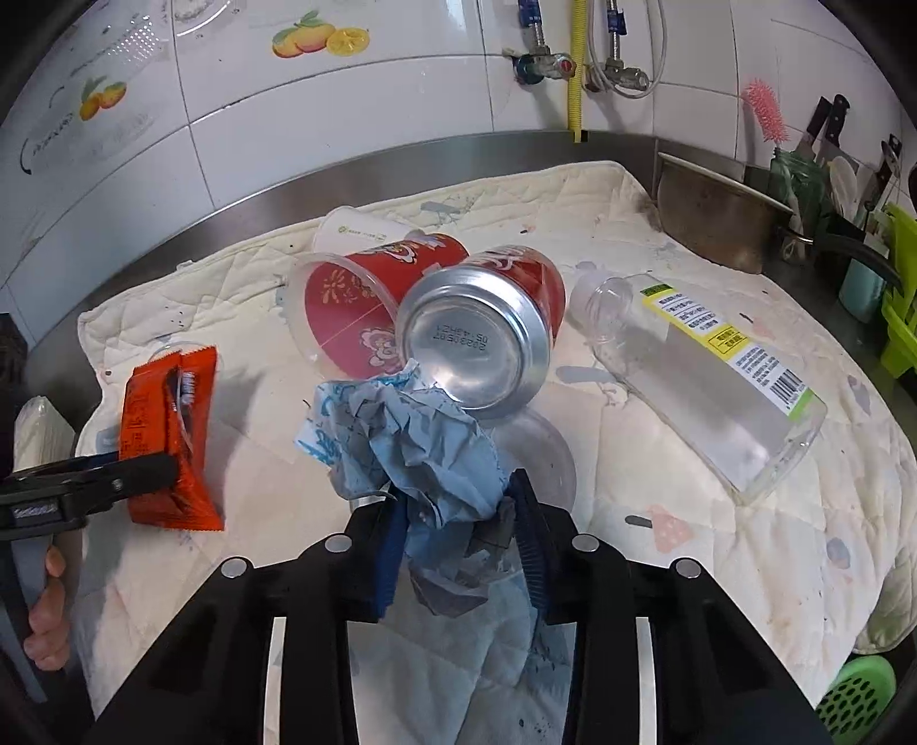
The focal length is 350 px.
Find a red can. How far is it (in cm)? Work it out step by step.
Location: (488, 338)
Edges: (432, 272), (548, 369)
Size in pixels = sqrt((548 - 432)**2 + (369 - 272)**2) = 151 px
Real size ~ 5.6 cm
Distance from the camera = focal length * real size / size in pixels = 350 * 5.6 / 151 = 13.0 cm
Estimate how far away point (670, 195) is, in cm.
30.7
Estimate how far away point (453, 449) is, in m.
0.10
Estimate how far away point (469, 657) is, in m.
0.10
